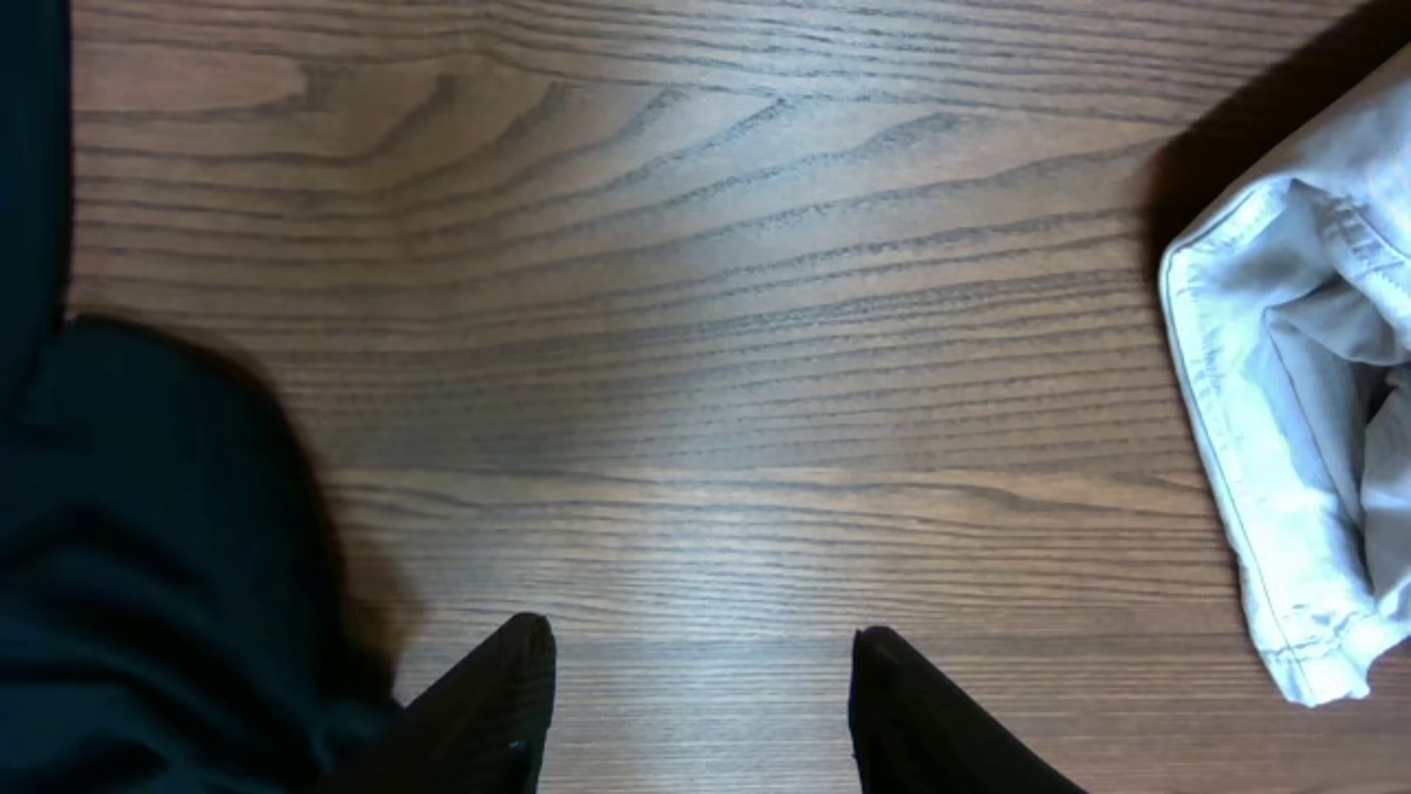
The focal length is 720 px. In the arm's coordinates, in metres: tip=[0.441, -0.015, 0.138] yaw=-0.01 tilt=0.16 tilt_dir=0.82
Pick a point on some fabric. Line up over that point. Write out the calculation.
Fabric: pixel (1286, 272)
Where the gripper would land: (656, 355)
Error right in the picture ≈ 0.204 m
Error up in the picture ≈ 0.028 m
Picture right, in the arm's axes = (cos(yaw), sin(yaw)) = (cos(-0.01), sin(-0.01)) = (1.000, -0.010)
Picture up, in the arm's axes = (-sin(yaw), cos(yaw)) = (0.010, 1.000)
Move = error right × picture right + error up × picture up = 0.204 × (1.000, -0.010) + 0.028 × (0.010, 1.000) = (0.204, 0.026) m
New position = tip + move = (0.441, -0.015) + (0.204, 0.026) = (0.645, 0.011) m
Distance to move = √(0.204² + 0.026²) = 0.206 m
Lined up before moving (within 0.02 m)? 0.206 ≥ 0.02, so no
